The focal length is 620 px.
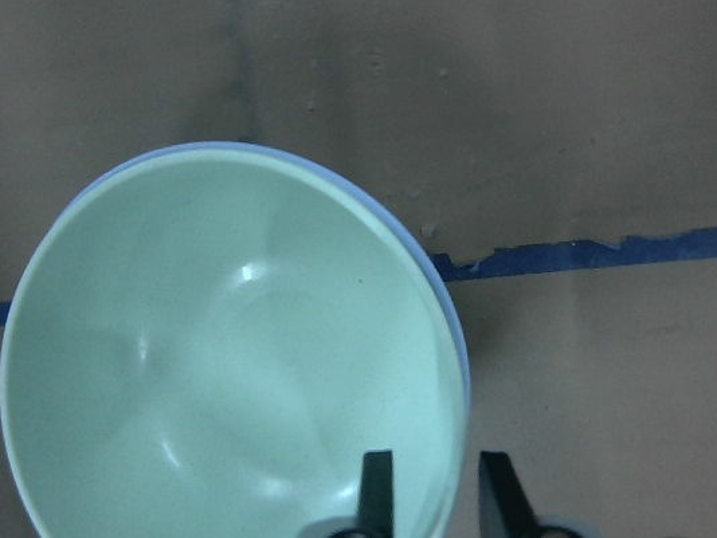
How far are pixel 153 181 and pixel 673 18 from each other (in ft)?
0.522

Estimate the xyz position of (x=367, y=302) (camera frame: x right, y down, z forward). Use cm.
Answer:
(0.3, 1.1, 20.1)

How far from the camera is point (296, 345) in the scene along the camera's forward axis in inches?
8.42

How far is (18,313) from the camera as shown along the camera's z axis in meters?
0.184

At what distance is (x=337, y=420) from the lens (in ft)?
0.699

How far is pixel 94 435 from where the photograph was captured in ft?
0.670

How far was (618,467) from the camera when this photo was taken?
0.713 ft

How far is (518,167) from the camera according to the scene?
7.90 inches

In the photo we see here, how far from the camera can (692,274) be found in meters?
0.197

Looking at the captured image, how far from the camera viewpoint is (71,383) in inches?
7.89

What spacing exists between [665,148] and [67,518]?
8.45 inches

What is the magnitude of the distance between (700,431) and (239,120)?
0.631 feet

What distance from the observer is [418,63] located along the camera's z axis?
20.0cm

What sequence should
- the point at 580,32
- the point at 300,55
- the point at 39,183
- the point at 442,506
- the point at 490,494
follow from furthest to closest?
the point at 39,183
the point at 300,55
the point at 580,32
the point at 442,506
the point at 490,494

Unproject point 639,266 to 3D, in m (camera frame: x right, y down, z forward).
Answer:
(0.093, -0.001, 0.200)

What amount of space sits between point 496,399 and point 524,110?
0.331 feet

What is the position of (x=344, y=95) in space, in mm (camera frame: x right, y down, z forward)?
(-5, -58, 207)

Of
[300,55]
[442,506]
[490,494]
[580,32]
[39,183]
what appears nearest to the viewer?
[490,494]

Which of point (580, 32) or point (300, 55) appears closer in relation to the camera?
point (580, 32)

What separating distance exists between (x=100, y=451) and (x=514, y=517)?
0.139m

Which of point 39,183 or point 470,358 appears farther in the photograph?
point 39,183

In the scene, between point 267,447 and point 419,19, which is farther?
point 267,447

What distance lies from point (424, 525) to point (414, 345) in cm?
5.3
